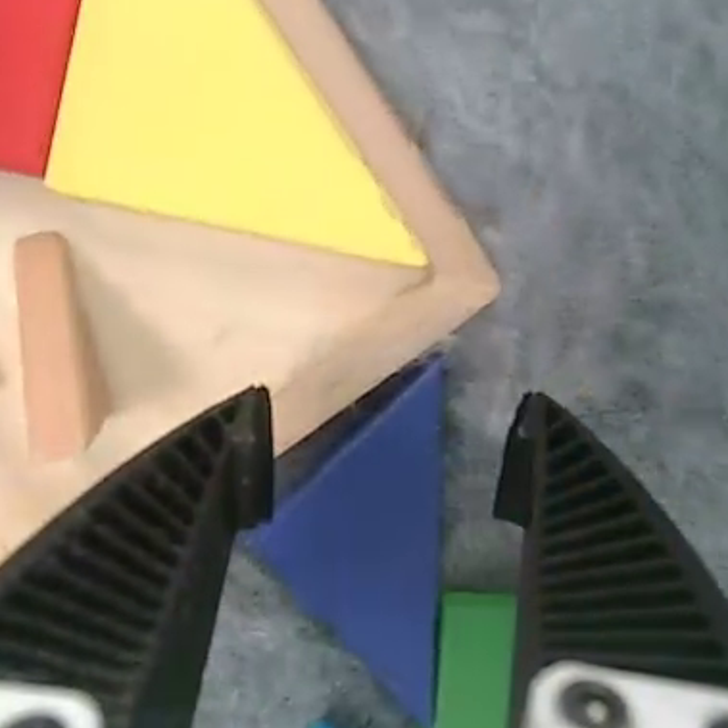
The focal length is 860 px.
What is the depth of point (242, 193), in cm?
15.4
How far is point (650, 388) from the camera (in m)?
0.175
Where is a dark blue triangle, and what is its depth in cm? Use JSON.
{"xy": [350, 540], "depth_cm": 15.6}
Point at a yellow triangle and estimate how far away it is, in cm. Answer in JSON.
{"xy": [193, 118], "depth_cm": 15.2}
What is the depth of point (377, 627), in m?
0.157
